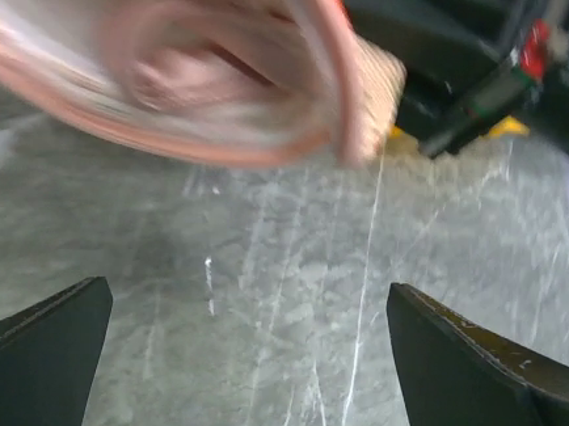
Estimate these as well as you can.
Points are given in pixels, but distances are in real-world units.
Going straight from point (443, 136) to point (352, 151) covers 9.8 cm.
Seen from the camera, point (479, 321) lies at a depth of 47.9 cm.
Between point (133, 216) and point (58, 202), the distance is 3.9 cm.
